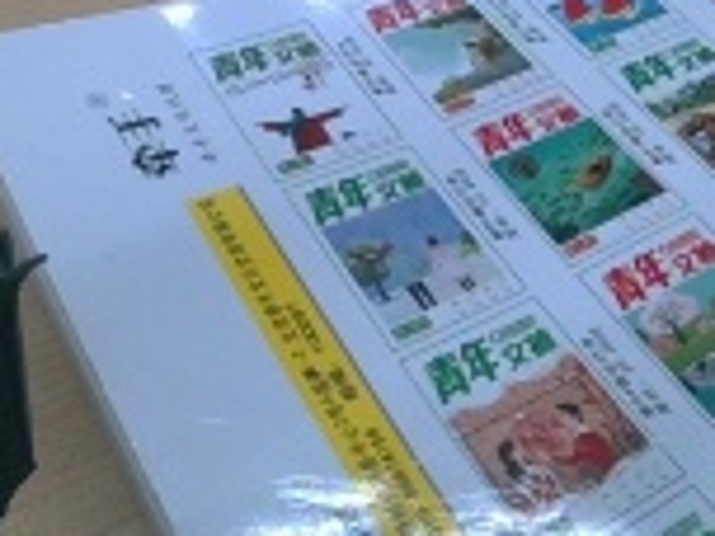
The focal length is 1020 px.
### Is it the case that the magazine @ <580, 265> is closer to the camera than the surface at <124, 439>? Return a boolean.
False

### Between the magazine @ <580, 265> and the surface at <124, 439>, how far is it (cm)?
About 7.5 cm.

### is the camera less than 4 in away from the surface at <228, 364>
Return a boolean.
False

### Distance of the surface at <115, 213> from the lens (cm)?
About 15.9 cm.

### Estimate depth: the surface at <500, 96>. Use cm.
About 18.5 cm.

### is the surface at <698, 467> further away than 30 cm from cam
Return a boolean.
False

